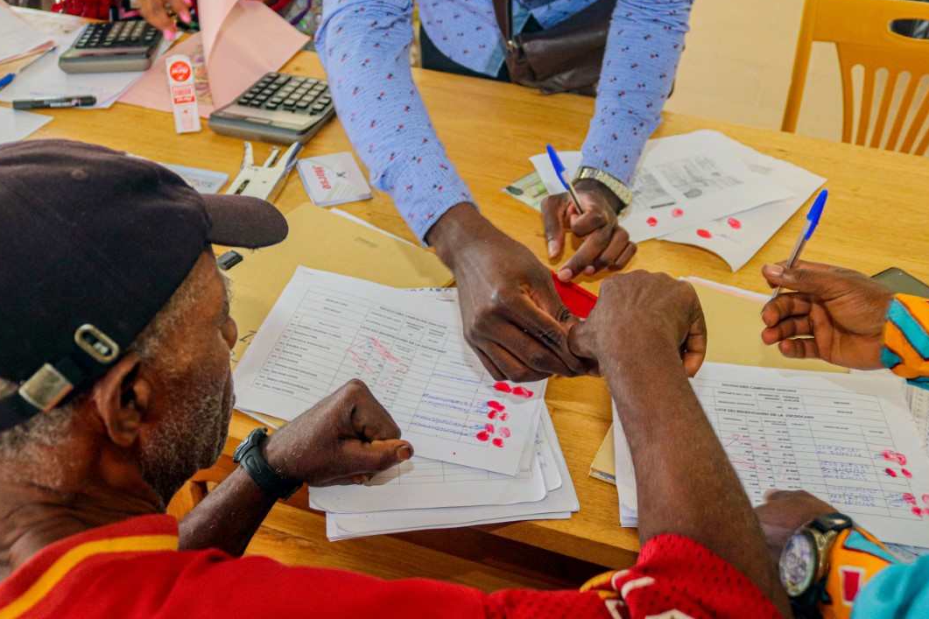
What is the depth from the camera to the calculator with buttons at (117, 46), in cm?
176.8
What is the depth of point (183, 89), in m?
1.590
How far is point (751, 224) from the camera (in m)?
1.316
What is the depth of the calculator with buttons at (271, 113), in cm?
156.8
